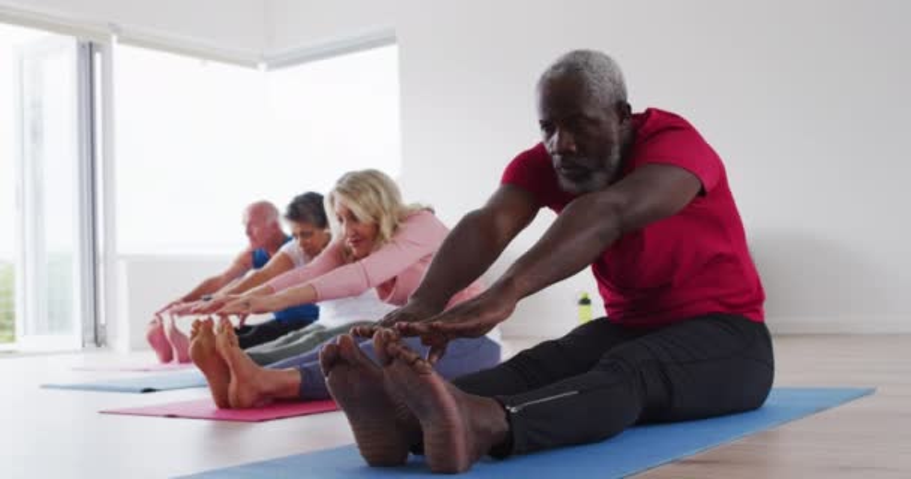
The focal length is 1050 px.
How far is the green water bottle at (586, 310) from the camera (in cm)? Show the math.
Edges: (584, 292), (585, 323)
Actual size ≈ 18.7 cm
Apparent size = sqrt((585 - 584)^2 + (323 - 292)^2) = 31 px
Distance from the camera = focal length * actual size / apparent size = 1050 * 18.7 / 31 = 633.4 cm
